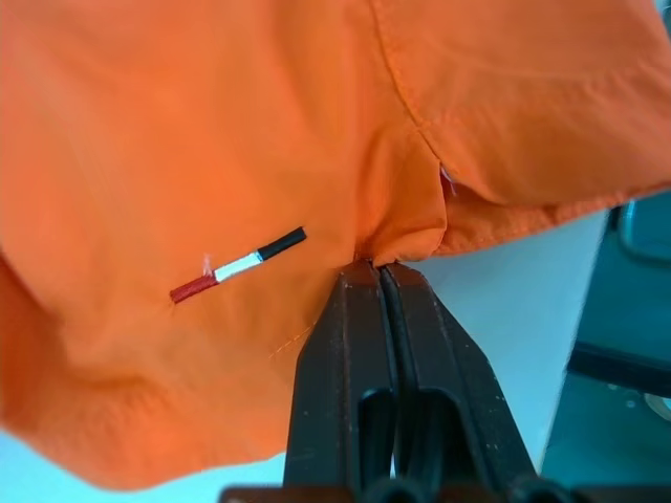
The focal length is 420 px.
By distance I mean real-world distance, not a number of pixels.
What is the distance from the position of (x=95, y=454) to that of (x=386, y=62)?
140 millimetres

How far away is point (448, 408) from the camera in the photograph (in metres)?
0.061

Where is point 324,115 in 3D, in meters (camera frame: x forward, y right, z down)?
(0.087, -0.002, -0.029)

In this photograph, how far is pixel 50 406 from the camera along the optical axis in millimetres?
122

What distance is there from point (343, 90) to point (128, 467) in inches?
5.11

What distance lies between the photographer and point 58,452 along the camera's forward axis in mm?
124

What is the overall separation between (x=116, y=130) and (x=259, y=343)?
6.1 centimetres

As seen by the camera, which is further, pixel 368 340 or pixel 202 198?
pixel 202 198

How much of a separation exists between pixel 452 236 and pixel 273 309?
47 millimetres

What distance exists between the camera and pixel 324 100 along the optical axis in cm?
8.6

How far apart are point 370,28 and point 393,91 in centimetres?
1.3

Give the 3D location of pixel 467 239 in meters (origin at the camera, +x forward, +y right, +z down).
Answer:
(0.097, 0.031, -0.003)

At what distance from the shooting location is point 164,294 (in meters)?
0.103

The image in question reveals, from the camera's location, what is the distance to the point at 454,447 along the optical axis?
0.060m

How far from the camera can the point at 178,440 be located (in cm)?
13.1

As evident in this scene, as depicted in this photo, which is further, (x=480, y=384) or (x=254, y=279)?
(x=254, y=279)

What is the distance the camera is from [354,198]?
92 millimetres

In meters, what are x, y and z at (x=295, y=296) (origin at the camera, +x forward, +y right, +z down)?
(0.100, -0.010, 0.010)

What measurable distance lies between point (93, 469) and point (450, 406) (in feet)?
0.404

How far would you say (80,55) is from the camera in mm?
91

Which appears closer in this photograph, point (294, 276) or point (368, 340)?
point (368, 340)
